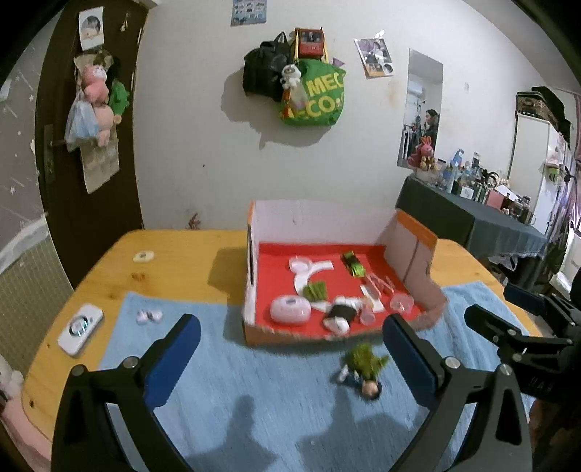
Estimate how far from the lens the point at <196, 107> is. About 1020 mm
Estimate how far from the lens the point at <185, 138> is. About 1117 mm
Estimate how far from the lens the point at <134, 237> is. About 458 mm
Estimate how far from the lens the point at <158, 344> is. About 74 mm
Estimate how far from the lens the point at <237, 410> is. About 177 mm
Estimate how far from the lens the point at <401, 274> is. About 377 mm
